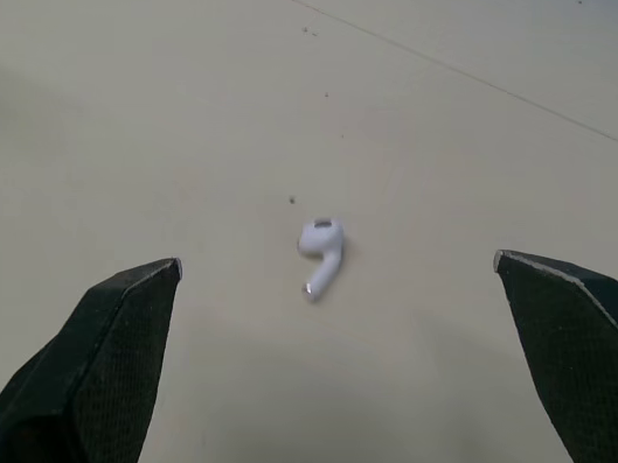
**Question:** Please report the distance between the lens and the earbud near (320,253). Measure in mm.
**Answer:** 168 mm

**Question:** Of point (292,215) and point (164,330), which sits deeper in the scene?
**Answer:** point (292,215)

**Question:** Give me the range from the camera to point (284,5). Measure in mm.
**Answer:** 265 mm

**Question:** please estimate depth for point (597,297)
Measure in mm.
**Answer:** 72 mm

